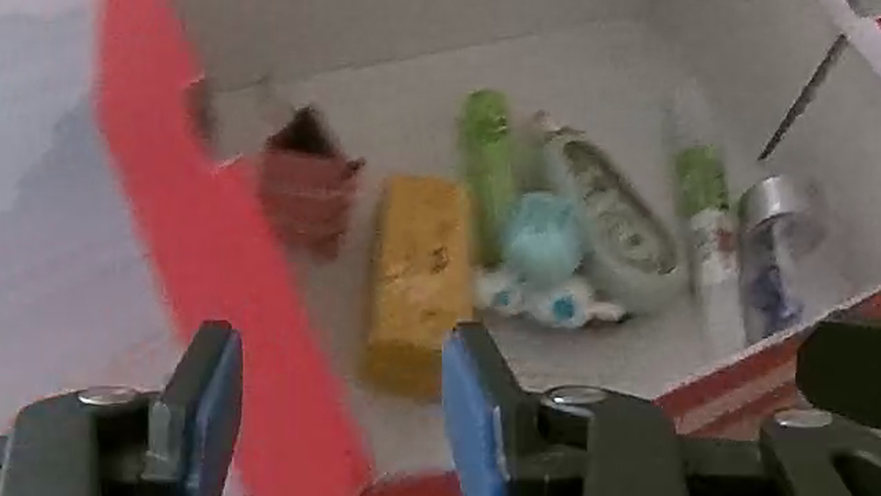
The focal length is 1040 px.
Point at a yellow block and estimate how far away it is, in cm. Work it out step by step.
Pixel: (420, 285)
Endpoints: (413, 399), (430, 176)
Span in pixels = √((430 - 413)² + (399 - 176)²) = 224 px
Real span ≈ 7.8 cm
Distance = focal length · real span / span in pixels = 1040 · 7.8 / 224 = 36.2 cm
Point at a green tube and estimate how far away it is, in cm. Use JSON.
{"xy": [488, 160], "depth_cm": 39.2}
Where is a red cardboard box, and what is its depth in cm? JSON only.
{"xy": [214, 228], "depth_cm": 27.7}
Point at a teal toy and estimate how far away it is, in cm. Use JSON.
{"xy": [540, 243], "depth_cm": 34.5}
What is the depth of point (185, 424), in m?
0.110
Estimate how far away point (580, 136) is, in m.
0.408
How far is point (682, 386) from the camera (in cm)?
23.2
